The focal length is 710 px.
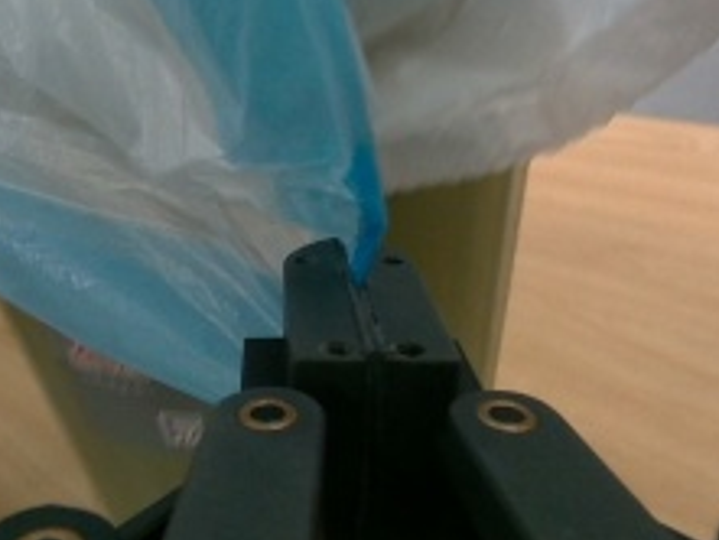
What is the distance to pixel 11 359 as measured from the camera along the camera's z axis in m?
0.35

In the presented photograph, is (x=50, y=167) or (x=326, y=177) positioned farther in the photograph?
(x=50, y=167)

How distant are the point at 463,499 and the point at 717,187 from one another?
450 millimetres

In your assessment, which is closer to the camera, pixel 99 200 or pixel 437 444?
pixel 437 444

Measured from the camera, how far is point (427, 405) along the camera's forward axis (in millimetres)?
80

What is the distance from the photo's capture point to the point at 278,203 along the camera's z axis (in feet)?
0.39

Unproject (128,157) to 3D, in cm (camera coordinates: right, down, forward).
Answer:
(-4.2, -2.0, 12.4)

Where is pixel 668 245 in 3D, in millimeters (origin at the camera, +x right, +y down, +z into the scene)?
(167, -14, 406)

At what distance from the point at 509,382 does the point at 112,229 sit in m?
0.23

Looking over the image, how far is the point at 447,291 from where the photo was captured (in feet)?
0.68

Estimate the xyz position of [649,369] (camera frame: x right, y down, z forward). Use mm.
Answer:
(124, 43, 322)

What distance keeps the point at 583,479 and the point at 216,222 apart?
81 millimetres

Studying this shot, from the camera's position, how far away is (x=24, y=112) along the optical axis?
12.9 centimetres

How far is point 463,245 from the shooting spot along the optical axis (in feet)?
0.66

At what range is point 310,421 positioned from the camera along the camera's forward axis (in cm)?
6.8

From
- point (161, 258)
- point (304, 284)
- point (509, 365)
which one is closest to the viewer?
point (304, 284)

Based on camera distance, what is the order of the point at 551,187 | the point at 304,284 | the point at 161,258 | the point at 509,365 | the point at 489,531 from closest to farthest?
1. the point at 489,531
2. the point at 304,284
3. the point at 161,258
4. the point at 509,365
5. the point at 551,187

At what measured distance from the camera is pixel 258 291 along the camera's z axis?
12.6 cm

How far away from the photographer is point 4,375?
0.34 metres

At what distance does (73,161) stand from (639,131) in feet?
1.61

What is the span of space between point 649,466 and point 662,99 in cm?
175.3

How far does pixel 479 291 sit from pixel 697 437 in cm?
13.2

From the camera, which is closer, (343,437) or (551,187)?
(343,437)
